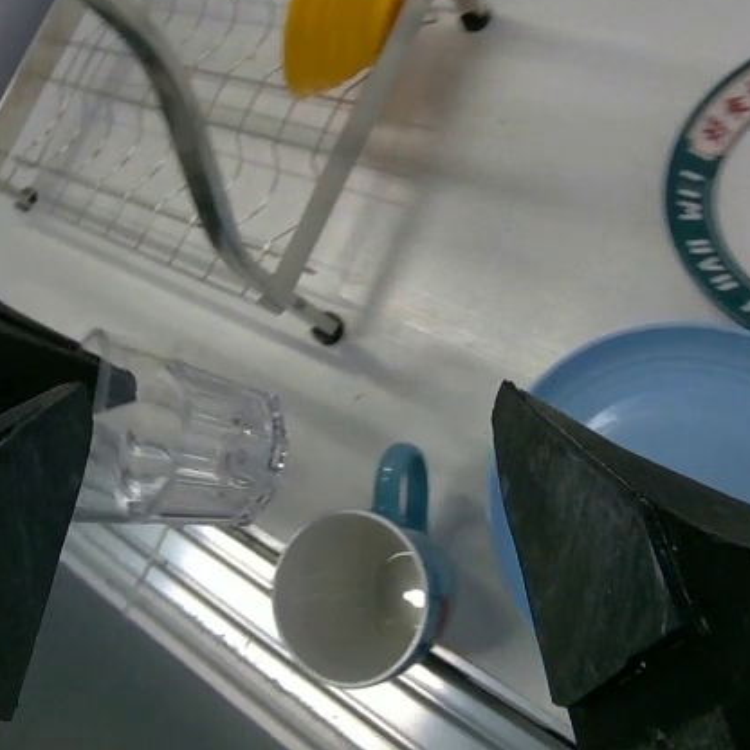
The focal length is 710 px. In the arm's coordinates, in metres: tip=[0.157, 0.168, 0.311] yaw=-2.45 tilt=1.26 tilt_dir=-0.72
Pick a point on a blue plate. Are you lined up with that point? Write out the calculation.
Blue plate: pixel (729, 408)
Going straight down, the gripper lands at: (548, 509)
Offset right in the image: about 0.099 m
Offset up in the image: about 0.048 m
Image right, in the arm's axes = (cos(yaw), sin(yaw)) = (cos(-2.45), sin(-2.45)) = (-0.770, -0.638)
Image up, in the arm's axes = (-sin(yaw), cos(yaw)) = (0.638, -0.770)
Move = offset right * image right + offset up * image up = 0.099 * (-0.770, -0.638) + 0.048 * (0.638, -0.770) = (-0.046, -0.100) m
Goal = tip + move = (0.157, 0.168) + (-0.046, -0.100) = (0.111, 0.068) m
Distance to move = sqrt((-0.046)^2 + (-0.100)^2) = 0.110 m
Lined up (within 0.02 m)? 0.110 >= 0.02, so no
